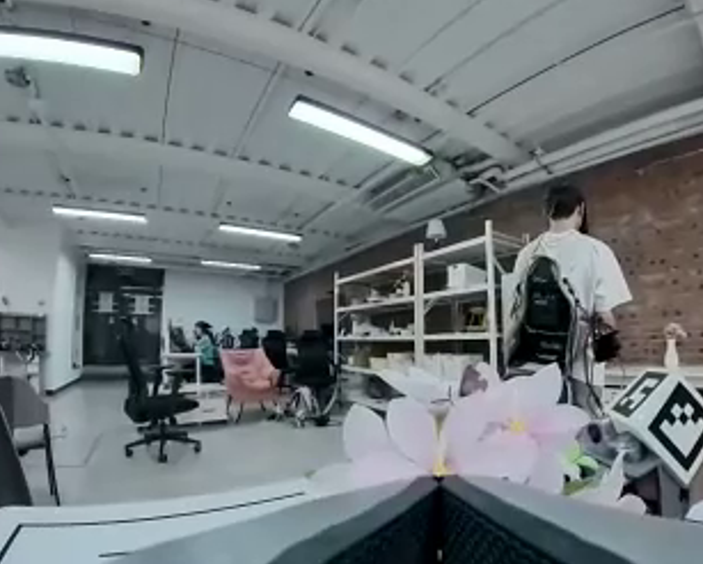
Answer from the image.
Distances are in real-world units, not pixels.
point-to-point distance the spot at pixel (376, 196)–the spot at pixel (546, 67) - 2.58 metres
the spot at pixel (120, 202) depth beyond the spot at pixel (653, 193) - 2.91 metres
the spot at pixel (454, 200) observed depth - 4.00 metres
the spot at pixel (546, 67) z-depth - 2.07 metres
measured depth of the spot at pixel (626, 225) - 2.30 metres
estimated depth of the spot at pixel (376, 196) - 4.37 metres
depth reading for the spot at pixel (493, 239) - 2.91 metres
